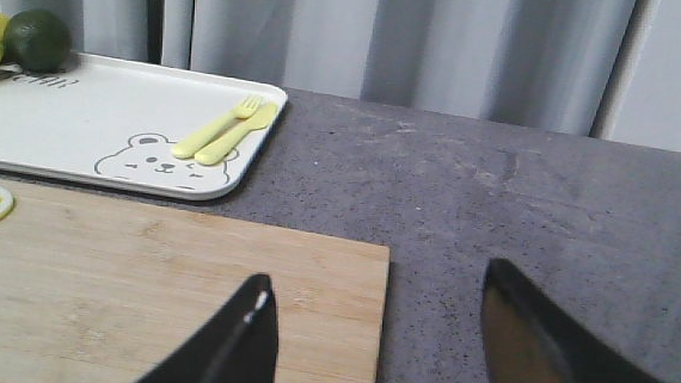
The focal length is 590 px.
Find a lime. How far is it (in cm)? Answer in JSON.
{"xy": [37, 38], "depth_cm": 64.2}
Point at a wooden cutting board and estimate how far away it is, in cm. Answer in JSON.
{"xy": [106, 282], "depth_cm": 37.2}
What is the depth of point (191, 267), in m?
0.395
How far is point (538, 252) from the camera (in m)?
0.499
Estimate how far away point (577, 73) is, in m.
0.743
